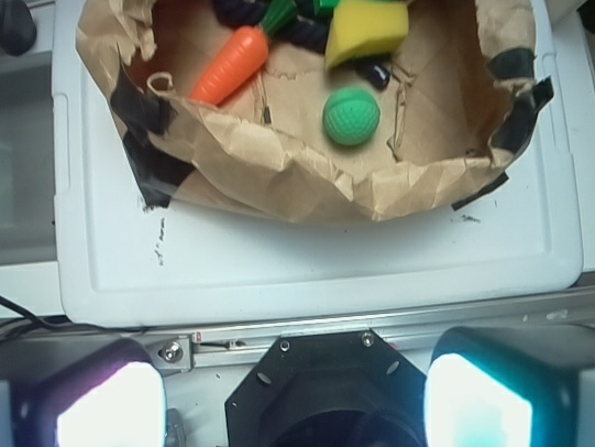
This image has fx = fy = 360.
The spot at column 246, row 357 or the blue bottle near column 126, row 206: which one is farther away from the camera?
I don't see the blue bottle anywhere in the frame.
Who is nearer to the camera, the spot at column 35, row 112 or the green ball?
the green ball
Locate a paper bag with one point.
column 277, row 172
i need the depth for the spot at column 47, row 331
approximately 0.273 m
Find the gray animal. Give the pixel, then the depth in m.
I can't spot any gray animal.
what is distance of the spot at column 382, row 270 to the camera
approximately 0.267 m
